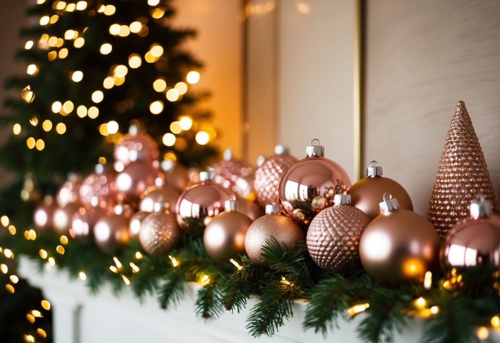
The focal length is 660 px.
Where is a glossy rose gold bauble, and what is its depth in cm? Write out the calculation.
Pixel: (398, 246)
Endpoints: (384, 194), (407, 281)
Size in pixels = sqrt((407 - 384)^2 + (281 - 194)^2) = 90 px
Actual size ≈ 8.8 cm
Depth = focal length * actual size / size in pixels = 660 * 8.8 / 90 = 64.5 cm
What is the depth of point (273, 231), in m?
0.74
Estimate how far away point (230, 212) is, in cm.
79.8
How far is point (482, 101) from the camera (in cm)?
84.6
